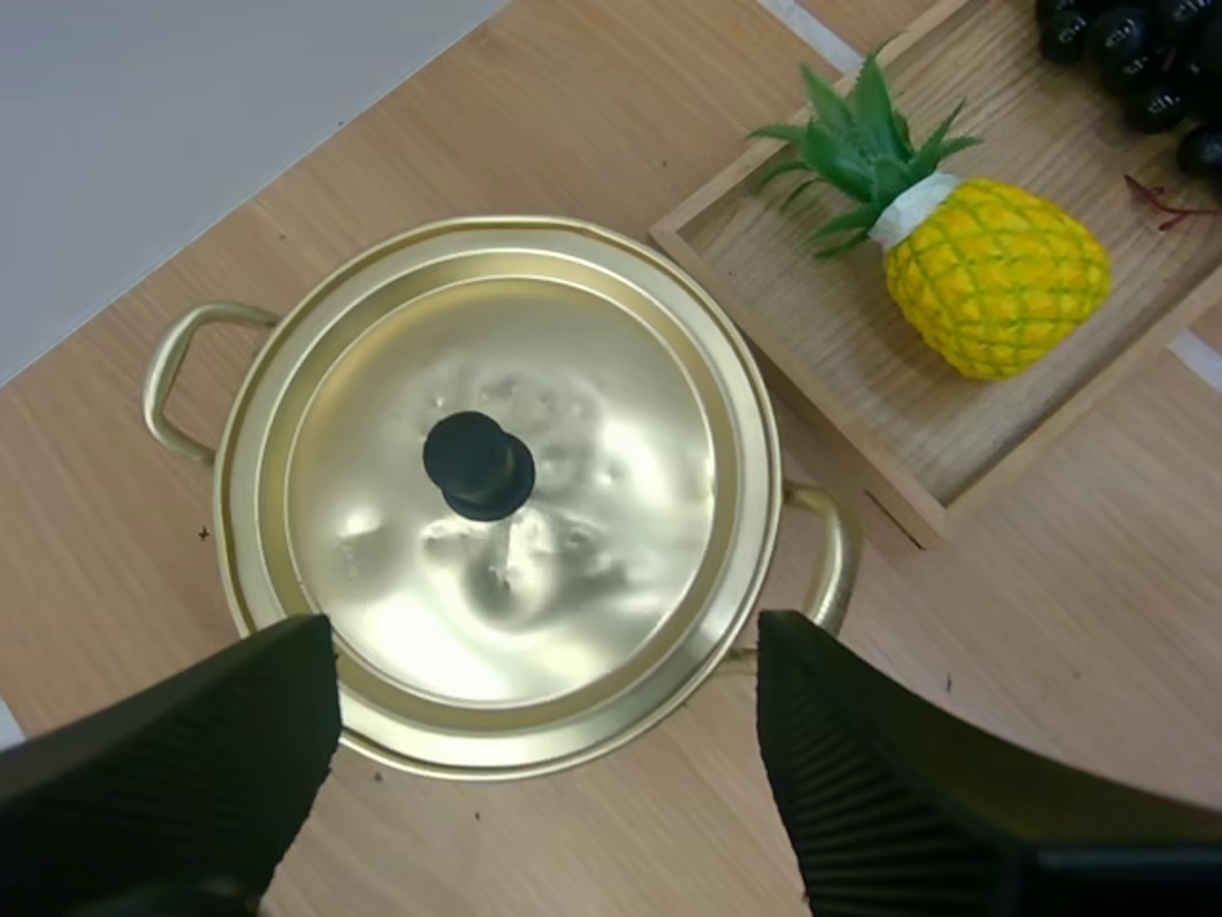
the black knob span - 3.4 cm
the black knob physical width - 2.4 cm
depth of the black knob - 19.5 cm
